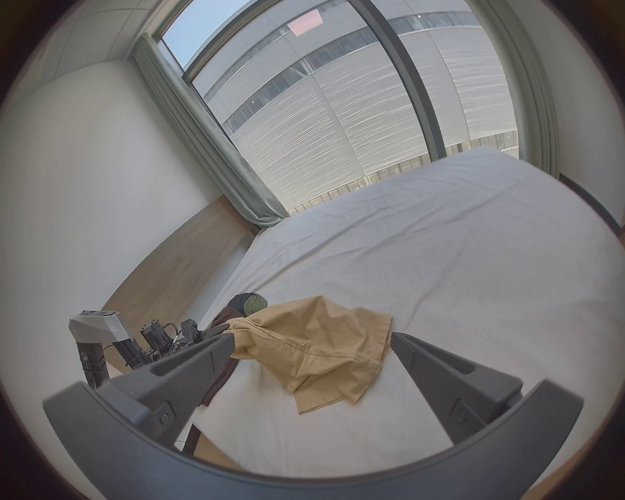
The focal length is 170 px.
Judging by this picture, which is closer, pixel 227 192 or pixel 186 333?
pixel 186 333

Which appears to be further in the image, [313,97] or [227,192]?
[227,192]

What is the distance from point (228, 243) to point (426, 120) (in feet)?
5.532

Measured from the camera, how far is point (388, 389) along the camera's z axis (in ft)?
0.848

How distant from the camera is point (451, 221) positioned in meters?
0.478

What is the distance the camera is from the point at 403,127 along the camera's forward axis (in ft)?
3.120

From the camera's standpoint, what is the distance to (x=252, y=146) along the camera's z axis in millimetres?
1223

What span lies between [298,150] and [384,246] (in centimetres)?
105.5

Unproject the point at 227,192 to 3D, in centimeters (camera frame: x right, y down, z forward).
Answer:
(-72.6, -48.9, 129.1)

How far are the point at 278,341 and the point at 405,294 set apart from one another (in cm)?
34.2

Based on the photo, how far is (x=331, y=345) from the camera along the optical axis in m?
0.365

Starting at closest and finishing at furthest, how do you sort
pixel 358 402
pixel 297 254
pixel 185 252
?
1. pixel 358 402
2. pixel 297 254
3. pixel 185 252

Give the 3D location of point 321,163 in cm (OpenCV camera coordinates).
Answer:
(6.7, -67.7, 123.8)

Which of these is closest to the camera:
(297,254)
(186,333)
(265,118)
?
(186,333)

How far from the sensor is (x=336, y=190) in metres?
1.348

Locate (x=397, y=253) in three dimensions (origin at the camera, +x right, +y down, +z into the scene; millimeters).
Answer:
(279, 10, 518)

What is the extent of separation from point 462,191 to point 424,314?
0.583 meters

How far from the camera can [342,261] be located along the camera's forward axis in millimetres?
638

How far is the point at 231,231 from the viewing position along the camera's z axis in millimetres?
1320

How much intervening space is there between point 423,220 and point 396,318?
398mm

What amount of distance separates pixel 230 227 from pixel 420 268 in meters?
1.361

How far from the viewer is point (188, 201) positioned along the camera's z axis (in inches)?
42.91

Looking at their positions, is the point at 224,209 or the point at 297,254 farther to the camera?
the point at 224,209
